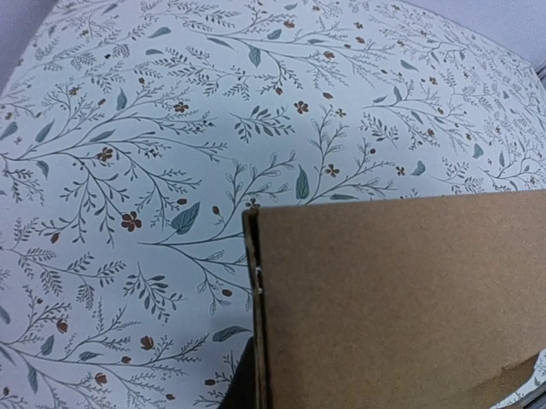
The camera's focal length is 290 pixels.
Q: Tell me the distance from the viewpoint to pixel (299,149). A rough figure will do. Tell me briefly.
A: From the lens, pixel (299,149) is about 11 in away.
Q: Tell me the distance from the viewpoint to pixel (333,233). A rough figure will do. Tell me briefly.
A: From the lens, pixel (333,233) is about 3 in away.
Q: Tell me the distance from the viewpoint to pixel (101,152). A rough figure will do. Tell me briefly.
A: From the lens, pixel (101,152) is about 10 in away.
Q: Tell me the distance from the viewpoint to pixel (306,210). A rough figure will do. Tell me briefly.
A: From the lens, pixel (306,210) is about 3 in away.
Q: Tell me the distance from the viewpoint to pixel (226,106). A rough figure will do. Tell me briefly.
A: From the lens, pixel (226,106) is about 11 in away.
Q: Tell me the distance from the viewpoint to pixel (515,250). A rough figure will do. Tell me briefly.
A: From the lens, pixel (515,250) is about 3 in away.
